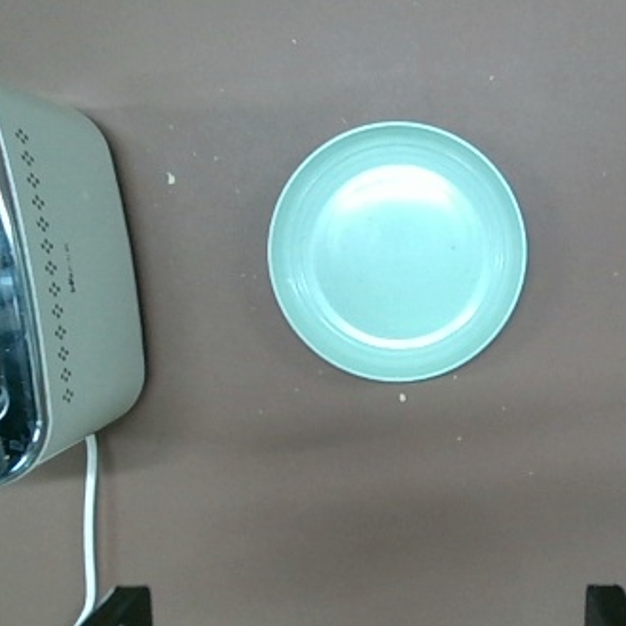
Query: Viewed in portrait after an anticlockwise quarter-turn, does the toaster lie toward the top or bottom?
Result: bottom
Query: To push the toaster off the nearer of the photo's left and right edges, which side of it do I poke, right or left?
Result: right
